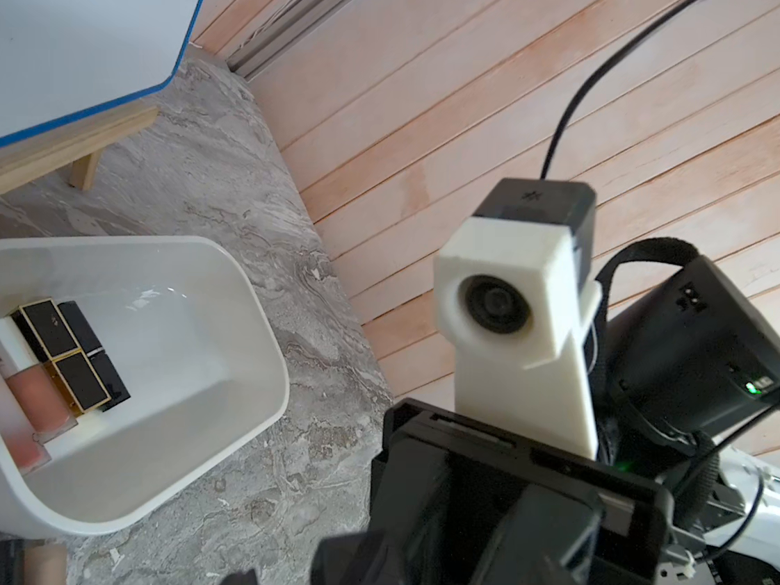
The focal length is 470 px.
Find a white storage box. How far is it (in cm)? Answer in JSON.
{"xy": [167, 300], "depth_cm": 41.2}
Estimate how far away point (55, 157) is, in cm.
27.6
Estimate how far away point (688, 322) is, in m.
0.183
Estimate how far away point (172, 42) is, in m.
0.363
